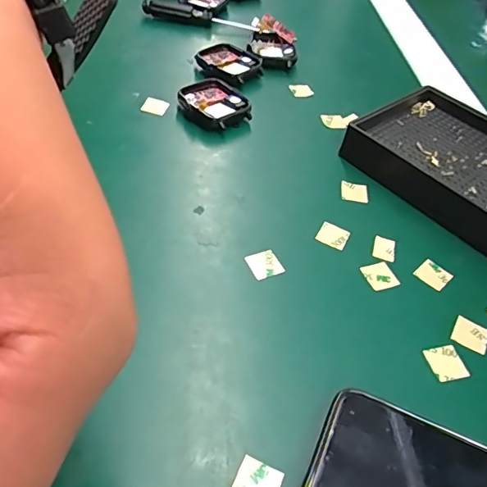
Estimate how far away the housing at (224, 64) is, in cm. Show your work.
Opposite edges: (197, 51), (261, 75)
Actual size ≈ 5.1 cm
Size in the image = √((261 - 197)² + (75 - 51)²) = 68 px
Focal length ≈ 470 px
Depth = focal length · actual size / size in the image = 470 · 5.1 / 68 = 35.2 cm
